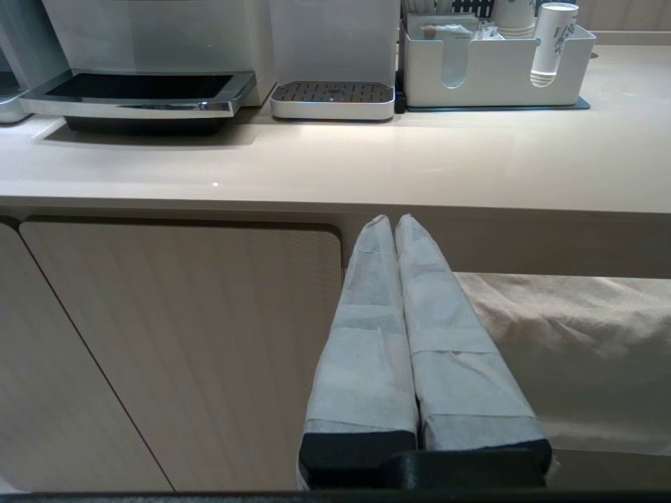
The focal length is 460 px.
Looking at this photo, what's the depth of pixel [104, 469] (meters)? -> Around 1.008 m
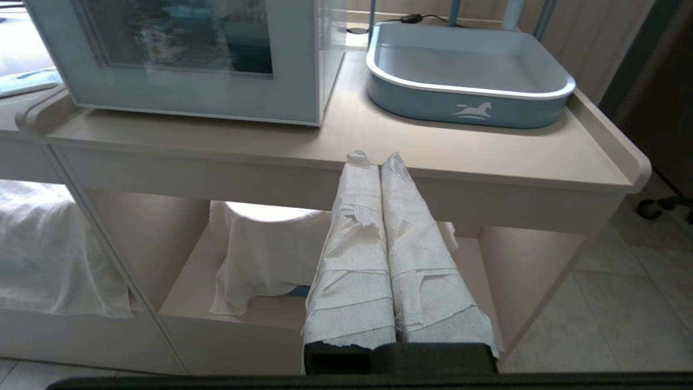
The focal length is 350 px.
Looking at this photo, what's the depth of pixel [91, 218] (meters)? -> Around 0.623 m
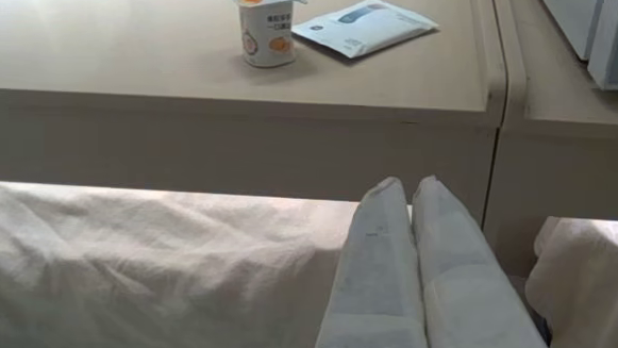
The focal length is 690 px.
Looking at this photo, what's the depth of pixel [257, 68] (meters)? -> Around 0.628 m
